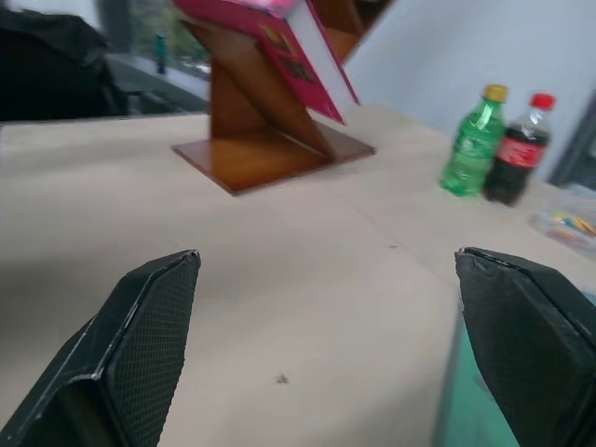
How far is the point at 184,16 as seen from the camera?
0.459 meters

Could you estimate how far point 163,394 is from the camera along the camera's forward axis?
0.245ft

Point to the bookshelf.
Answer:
[270, 141]

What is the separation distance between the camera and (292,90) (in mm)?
464

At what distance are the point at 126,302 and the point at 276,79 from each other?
0.431 m

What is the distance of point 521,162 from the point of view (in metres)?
0.494

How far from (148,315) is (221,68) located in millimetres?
548

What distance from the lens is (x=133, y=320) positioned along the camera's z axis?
0.065 meters

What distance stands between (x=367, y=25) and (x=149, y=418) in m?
0.542

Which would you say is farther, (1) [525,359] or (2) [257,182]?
(2) [257,182]

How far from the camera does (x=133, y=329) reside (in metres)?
0.064

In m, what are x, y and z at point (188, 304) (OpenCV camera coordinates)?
(-0.027, 0.021, 0.094)

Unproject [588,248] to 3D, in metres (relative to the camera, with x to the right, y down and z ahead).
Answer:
(0.363, 0.030, 0.443)

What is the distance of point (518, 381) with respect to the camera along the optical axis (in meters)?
0.071

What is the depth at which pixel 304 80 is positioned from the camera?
41.8 cm

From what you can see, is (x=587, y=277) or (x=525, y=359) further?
(x=587, y=277)

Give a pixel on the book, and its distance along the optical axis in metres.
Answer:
(280, 37), 0.363 metres

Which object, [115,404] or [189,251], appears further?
[189,251]
